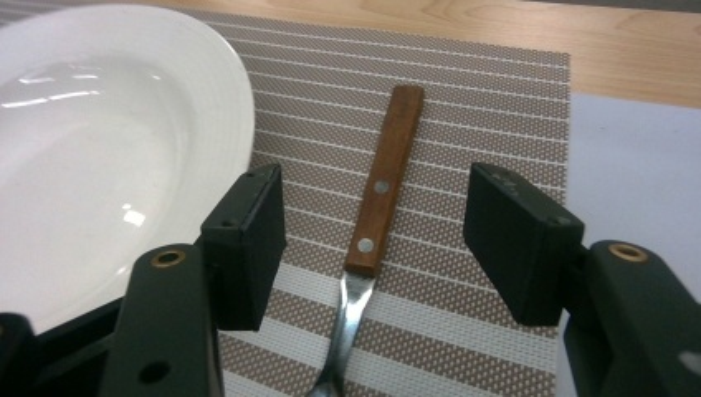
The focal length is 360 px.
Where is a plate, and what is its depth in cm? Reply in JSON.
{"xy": [128, 96], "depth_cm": 19.2}
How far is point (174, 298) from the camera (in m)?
0.06
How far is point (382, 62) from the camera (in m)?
0.21
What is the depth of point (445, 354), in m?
0.13
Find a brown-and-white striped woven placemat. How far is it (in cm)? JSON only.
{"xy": [443, 346], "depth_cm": 13.1}
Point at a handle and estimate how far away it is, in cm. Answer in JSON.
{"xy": [369, 242], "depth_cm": 14.4}
